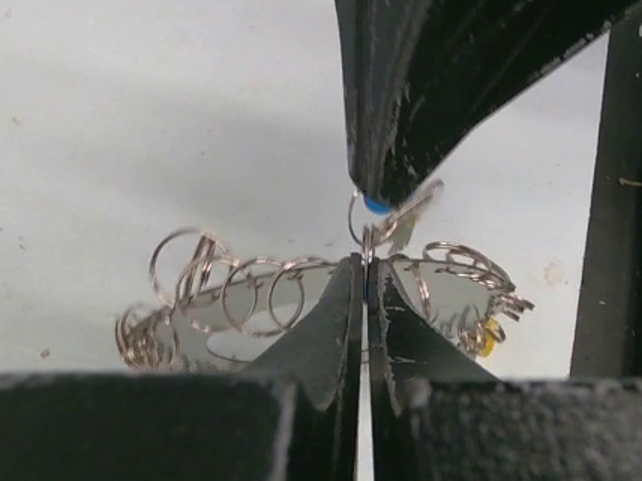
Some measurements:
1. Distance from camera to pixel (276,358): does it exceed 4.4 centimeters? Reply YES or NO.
YES
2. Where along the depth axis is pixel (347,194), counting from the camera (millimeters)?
323 millimeters
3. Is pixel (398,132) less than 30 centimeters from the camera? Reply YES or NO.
YES
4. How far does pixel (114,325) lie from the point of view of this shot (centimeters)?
29.7 centimeters
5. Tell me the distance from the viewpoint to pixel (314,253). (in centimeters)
31.1 centimeters
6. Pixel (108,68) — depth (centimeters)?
35.1 centimeters
